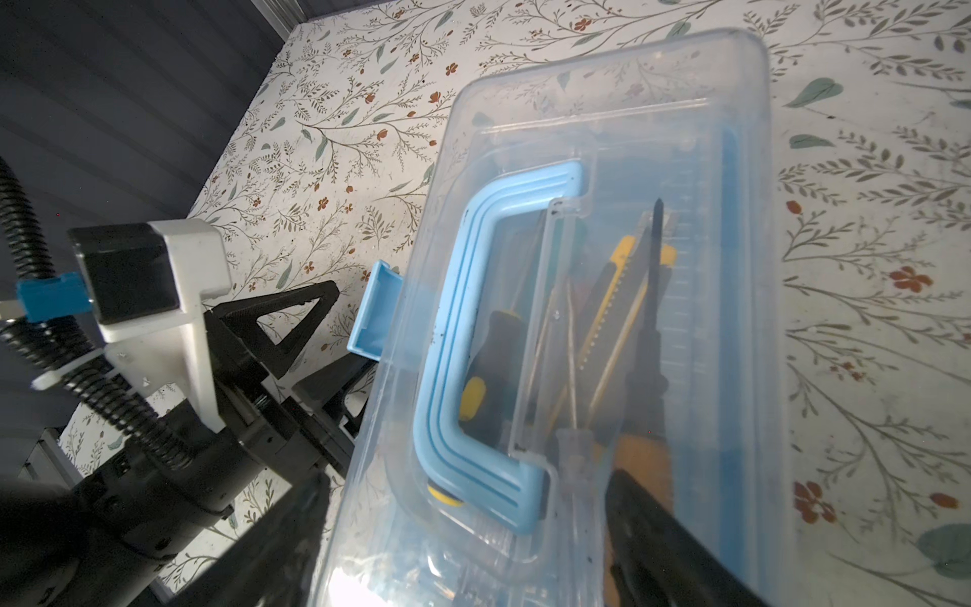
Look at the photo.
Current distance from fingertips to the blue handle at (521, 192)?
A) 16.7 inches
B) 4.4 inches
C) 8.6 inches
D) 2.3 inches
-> B)
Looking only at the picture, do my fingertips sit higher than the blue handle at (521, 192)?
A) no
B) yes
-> A)
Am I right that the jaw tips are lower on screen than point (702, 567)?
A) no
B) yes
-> A)
